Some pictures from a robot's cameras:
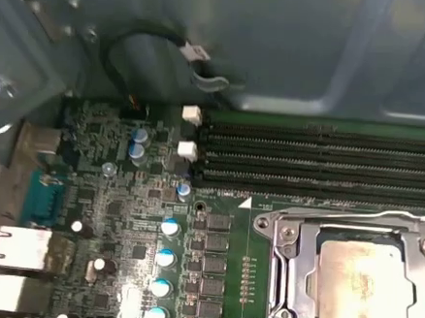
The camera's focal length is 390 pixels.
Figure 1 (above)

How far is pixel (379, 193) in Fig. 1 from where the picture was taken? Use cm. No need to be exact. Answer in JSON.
{"answer_cm": 19}
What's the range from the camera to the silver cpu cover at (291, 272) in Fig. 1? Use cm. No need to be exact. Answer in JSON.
{"answer_cm": 17}
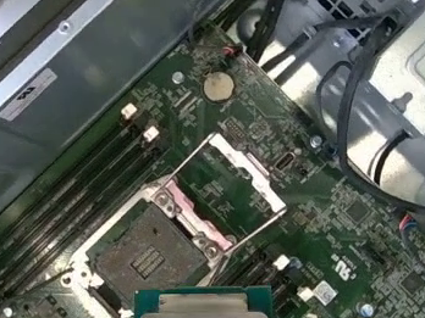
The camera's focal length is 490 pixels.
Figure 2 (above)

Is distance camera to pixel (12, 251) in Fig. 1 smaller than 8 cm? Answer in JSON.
{"answer": false}
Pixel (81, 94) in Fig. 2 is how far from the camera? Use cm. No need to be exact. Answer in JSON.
{"answer_cm": 26}
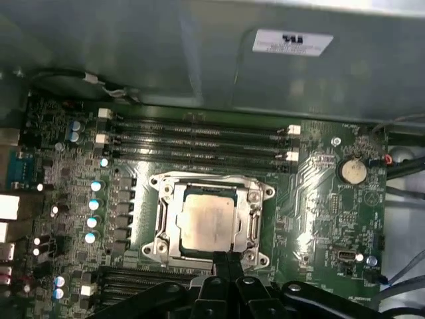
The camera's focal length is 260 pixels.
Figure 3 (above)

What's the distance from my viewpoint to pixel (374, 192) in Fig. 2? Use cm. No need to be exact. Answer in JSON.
{"answer_cm": 32}
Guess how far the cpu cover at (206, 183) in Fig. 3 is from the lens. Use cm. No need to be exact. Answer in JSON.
{"answer_cm": 21}
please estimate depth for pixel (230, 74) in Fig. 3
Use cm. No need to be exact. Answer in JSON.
{"answer_cm": 15}
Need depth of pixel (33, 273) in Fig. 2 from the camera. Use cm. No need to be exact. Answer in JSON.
{"answer_cm": 31}
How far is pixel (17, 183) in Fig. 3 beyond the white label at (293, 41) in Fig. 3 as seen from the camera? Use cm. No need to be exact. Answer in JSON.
{"answer_cm": 10}
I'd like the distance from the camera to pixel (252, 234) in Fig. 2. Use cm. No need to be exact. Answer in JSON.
{"answer_cm": 32}
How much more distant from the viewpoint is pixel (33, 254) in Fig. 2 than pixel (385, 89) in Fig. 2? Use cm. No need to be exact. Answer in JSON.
{"answer_cm": 6}
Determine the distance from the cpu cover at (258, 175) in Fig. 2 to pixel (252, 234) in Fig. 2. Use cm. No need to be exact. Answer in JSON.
{"answer_cm": 4}
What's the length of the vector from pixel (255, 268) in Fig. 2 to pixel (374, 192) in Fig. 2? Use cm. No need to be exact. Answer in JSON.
{"answer_cm": 9}
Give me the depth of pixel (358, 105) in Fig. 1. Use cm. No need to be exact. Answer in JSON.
{"answer_cm": 20}
